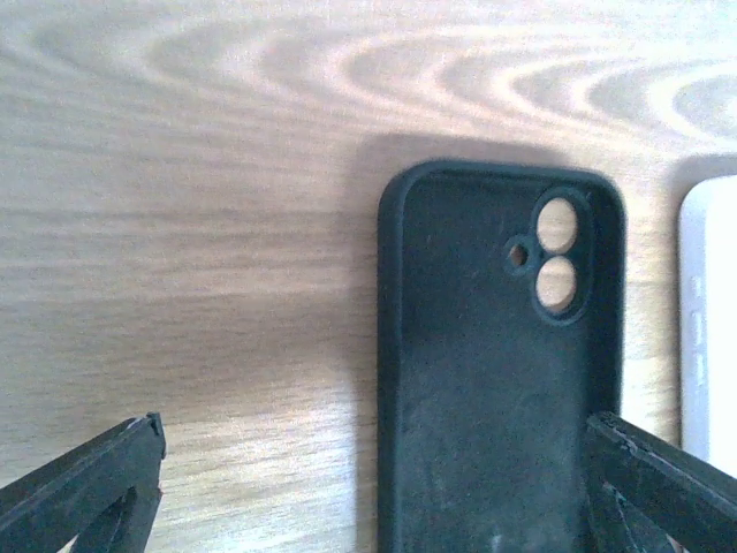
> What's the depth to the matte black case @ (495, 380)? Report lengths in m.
roughly 0.132m
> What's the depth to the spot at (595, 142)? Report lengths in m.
roughly 0.142m
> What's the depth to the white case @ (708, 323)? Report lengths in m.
roughly 0.151m
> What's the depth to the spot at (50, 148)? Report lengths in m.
roughly 0.096m
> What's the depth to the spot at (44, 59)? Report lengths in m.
roughly 0.094m
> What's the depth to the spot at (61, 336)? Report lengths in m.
roughly 0.098m
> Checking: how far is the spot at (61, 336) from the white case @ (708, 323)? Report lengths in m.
roughly 0.191m
